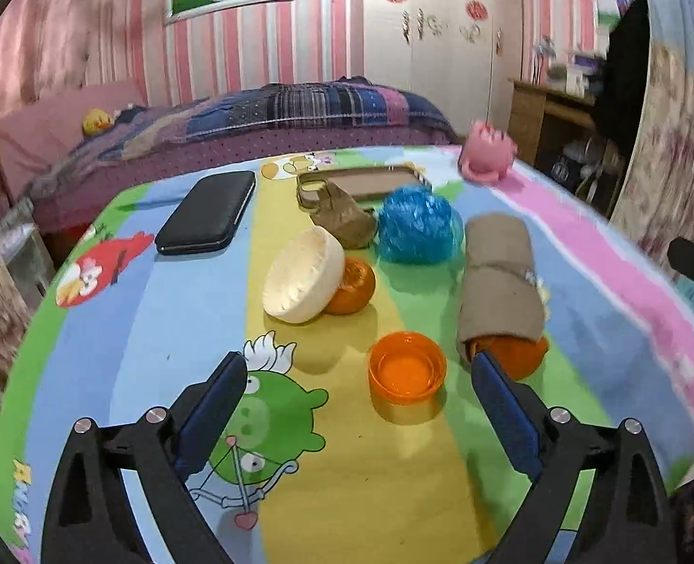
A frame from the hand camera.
Q: Is the black case @ 207,212 more remote from the camera than the crumpled blue plastic bag @ 416,225? Yes or no?
A: Yes
Q: What is the depth value of the orange plastic lid @ 408,375 in cm? Just the number.
A: 15.1
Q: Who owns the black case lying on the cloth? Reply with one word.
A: Unknown
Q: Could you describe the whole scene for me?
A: A robot gripper's two dark fingers reach over a surface with a colorful striped cartoon covering, where assorted small items are scattered, including an orange cup-like object, a cream bowl and a crumpled blue item. Behind it is a bed with a patterned blanket, along with pink striped walls and a pale cabinet. A wooden desk stands at the right.
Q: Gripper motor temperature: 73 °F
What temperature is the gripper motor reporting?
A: The gripper motor is reporting 73 °F.
Q: How far is the crumpled blue plastic bag @ 416,225 to the black case @ 207,212 in cm? Just the number.
A: 20.7
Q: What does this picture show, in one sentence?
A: It shows a gripper above a brightly colored cartoon cloth with various small objects on it, in what looks like a bedroom.
